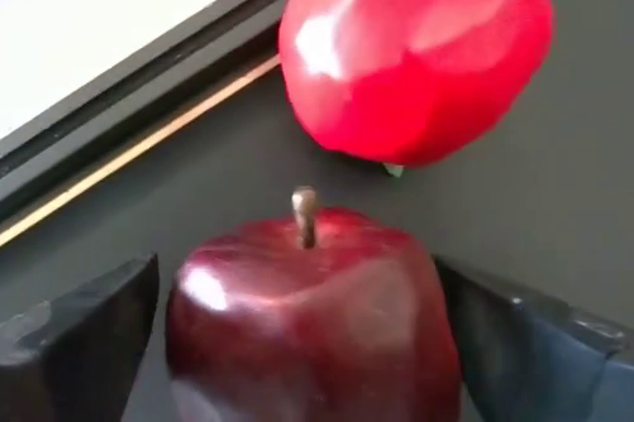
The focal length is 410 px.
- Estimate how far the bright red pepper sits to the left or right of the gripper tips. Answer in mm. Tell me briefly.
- Probably 24 mm right.
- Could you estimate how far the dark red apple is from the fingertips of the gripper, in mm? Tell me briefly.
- About 34 mm from the dark red apple.
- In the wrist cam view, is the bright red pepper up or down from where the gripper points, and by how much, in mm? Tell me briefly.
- About 54 mm up.
